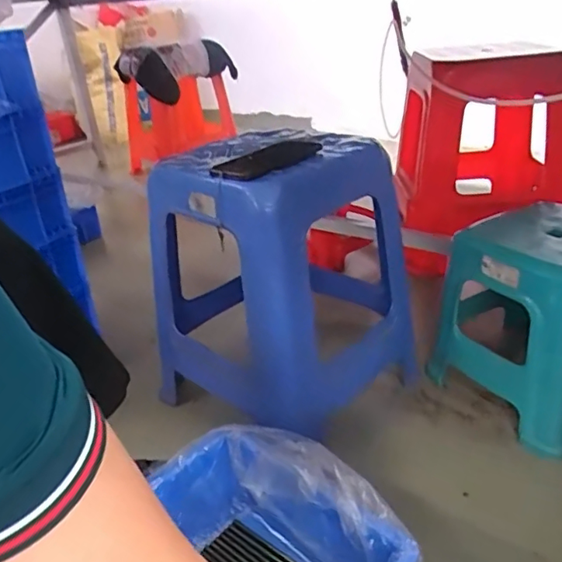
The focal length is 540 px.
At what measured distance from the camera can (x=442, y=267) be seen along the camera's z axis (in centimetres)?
133.9

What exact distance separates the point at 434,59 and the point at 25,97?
0.868 meters

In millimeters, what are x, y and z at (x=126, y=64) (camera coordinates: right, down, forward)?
(-627, -878, 2204)

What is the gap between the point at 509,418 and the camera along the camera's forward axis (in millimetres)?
897

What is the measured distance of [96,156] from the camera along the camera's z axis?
2.601 m

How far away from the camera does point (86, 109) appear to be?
2.683 meters

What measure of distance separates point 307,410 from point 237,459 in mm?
128

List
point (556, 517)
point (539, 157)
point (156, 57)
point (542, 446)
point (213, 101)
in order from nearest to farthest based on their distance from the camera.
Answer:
point (556, 517) → point (542, 446) → point (539, 157) → point (156, 57) → point (213, 101)

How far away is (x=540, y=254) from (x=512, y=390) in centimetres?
19.9

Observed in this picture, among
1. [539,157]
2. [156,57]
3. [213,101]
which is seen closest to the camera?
[539,157]

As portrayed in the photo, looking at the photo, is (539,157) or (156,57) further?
(156,57)

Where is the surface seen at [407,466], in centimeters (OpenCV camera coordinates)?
(19.1, 27.9, 82.0)

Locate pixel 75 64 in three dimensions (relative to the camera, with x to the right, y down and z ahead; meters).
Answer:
(-0.986, -1.039, 2.616)

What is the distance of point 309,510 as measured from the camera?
64.0 cm

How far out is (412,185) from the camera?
140.9 cm

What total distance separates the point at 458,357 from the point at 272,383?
1.027 feet

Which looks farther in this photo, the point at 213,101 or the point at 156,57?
the point at 213,101

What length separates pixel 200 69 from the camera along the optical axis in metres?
2.278

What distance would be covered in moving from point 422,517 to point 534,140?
39.43 inches

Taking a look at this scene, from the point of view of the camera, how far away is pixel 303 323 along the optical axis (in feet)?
2.431

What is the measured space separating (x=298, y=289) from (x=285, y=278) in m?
0.024

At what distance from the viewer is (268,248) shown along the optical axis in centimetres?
70.3

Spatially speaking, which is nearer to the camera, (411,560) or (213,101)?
(411,560)
